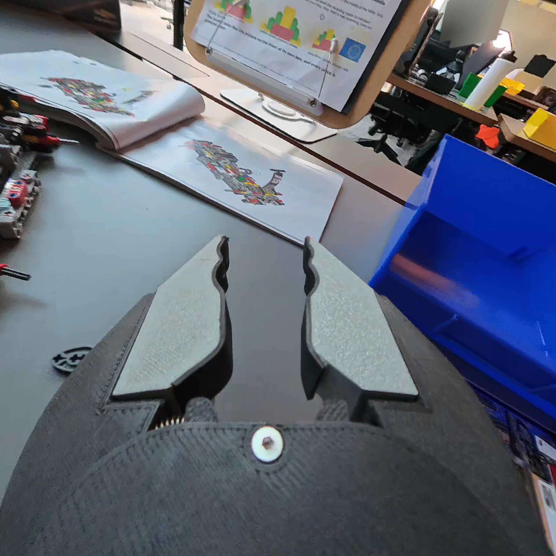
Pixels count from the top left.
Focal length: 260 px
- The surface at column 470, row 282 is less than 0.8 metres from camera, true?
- yes
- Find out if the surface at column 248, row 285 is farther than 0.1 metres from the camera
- yes
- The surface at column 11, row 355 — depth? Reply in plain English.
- It's 0.141 metres away.
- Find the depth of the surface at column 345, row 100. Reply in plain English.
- Its depth is about 0.383 metres.
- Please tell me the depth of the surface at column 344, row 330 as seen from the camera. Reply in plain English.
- Depth: 0.081 metres.
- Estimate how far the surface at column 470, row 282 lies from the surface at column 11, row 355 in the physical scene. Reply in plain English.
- About 0.428 metres.
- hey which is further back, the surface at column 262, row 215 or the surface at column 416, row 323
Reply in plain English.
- The surface at column 262, row 215 is the farther one.
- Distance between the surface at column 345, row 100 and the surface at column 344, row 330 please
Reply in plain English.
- Straight line: 0.422 metres.
